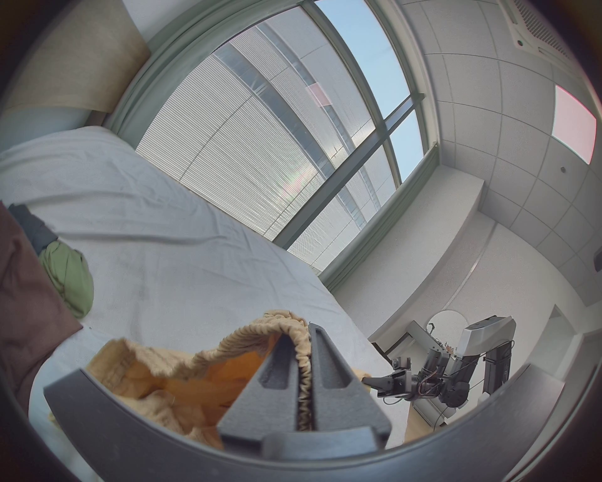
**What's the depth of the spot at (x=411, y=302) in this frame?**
about 75.1 inches

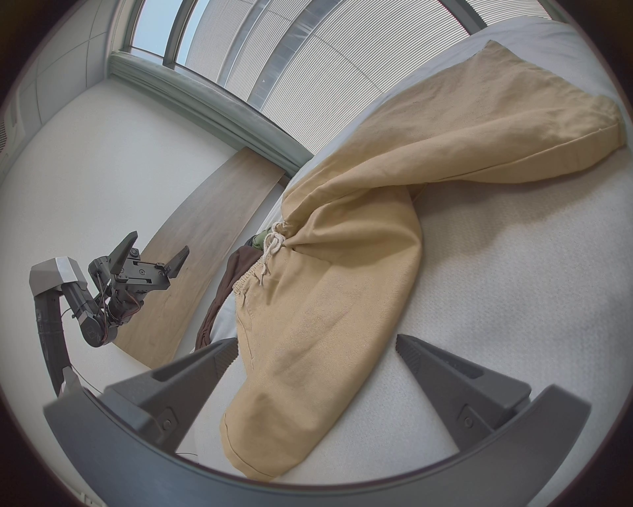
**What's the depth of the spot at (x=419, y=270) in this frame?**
about 3.5 inches

